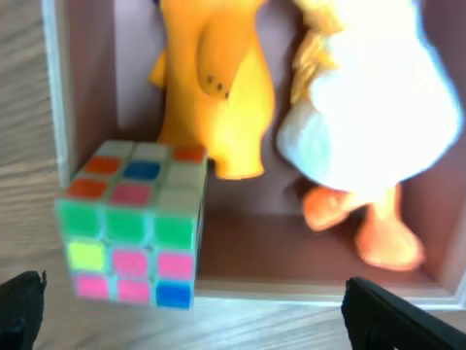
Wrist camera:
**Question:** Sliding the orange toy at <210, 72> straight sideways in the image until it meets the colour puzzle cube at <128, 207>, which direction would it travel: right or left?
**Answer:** left

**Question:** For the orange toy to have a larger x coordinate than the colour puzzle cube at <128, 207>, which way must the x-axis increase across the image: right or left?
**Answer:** right

